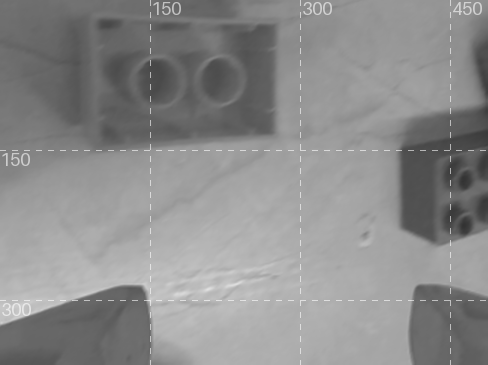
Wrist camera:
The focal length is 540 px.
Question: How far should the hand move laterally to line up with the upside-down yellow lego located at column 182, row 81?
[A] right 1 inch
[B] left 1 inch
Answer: [B]

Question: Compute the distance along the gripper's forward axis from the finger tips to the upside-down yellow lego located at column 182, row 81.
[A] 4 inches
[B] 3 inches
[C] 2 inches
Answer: [C]

